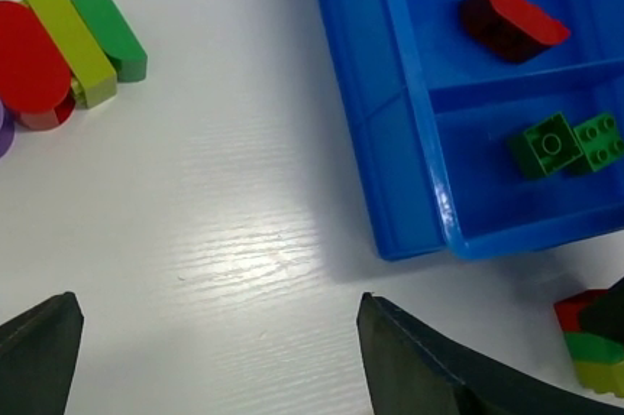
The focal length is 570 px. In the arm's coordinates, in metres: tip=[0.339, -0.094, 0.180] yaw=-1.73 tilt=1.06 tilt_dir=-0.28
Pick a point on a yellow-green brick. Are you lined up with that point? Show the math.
Yellow-green brick: pixel (94, 73)
Going straight down, the gripper lands at: (167, 323)
Offset right in the image ≈ -0.043 m
Offset up in the image ≈ 0.127 m
Image right, in the arm's axes = (cos(yaw), sin(yaw)) = (cos(-1.73), sin(-1.73)) = (-0.159, -0.987)
Image up, in the arm's axes = (-sin(yaw), cos(yaw)) = (0.987, -0.159)
Move = offset right * image right + offset up * image up = -0.043 * (-0.159, -0.987) + 0.127 * (0.987, -0.159) = (0.132, 0.022) m
New position = tip + move = (0.339, -0.094) + (0.132, 0.022) = (0.471, -0.072) m
Distance to move = sqrt(0.132^2 + 0.022^2) = 0.134 m
Lined up (within 0.02 m)? 0.134 >= 0.02, so no
